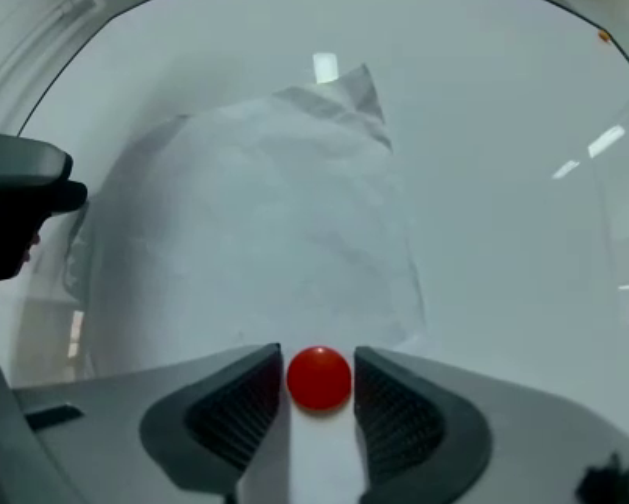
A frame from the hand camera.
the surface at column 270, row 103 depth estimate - 158 millimetres.
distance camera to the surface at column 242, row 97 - 164 millimetres.
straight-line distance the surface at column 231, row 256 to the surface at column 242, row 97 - 132 millimetres.
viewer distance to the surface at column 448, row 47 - 155 millimetres.
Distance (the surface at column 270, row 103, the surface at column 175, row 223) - 113 millimetres.
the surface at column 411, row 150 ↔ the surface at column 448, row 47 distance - 143 millimetres.
